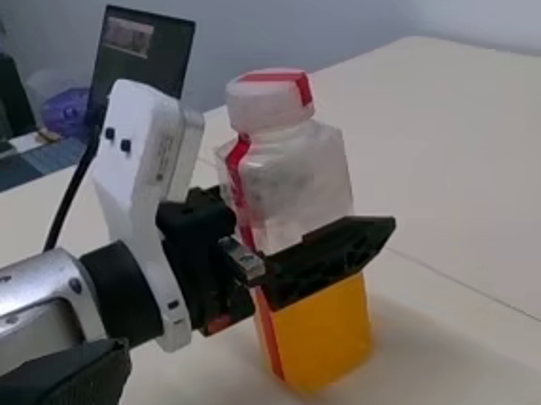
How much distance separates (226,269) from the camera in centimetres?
31.7

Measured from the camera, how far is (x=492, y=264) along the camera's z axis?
1.488ft

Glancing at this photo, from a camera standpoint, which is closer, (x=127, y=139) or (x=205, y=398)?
(x=127, y=139)

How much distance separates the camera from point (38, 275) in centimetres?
29.4

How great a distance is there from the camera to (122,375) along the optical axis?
9.7 centimetres

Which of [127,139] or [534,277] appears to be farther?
[534,277]

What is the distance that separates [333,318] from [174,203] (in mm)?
108

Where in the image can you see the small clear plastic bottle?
(290,226)

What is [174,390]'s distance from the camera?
0.392 metres

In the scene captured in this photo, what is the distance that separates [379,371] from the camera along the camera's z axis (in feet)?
1.242

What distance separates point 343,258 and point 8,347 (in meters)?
0.149

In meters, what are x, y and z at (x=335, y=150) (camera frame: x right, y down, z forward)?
(0.032, -0.024, 0.350)

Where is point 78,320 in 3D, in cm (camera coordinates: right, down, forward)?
(-7.4, 4.7, 28.9)

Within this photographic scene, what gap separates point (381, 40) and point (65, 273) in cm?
71.7

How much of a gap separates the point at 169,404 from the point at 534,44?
22.82 inches

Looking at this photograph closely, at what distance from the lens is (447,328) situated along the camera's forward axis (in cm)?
40.3

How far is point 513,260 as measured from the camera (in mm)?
454
